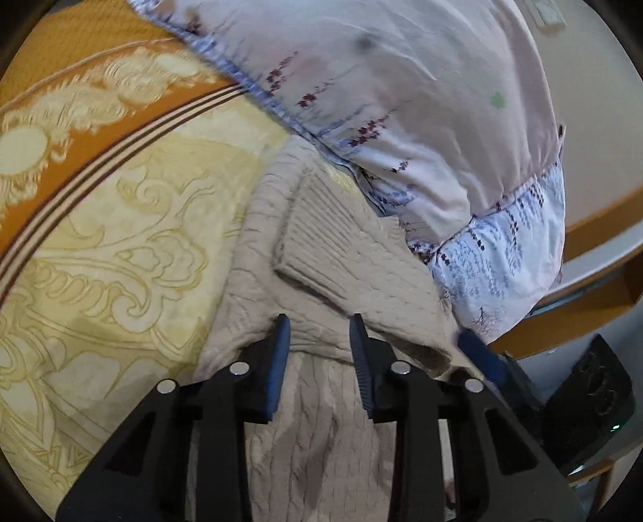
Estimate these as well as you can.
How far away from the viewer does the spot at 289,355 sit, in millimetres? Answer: 123
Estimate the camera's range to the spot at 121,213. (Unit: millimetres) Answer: 85
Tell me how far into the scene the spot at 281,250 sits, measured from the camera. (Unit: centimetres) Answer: 13.3
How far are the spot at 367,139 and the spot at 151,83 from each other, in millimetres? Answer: 200
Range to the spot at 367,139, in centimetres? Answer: 21.9
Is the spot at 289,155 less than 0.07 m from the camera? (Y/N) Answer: N.
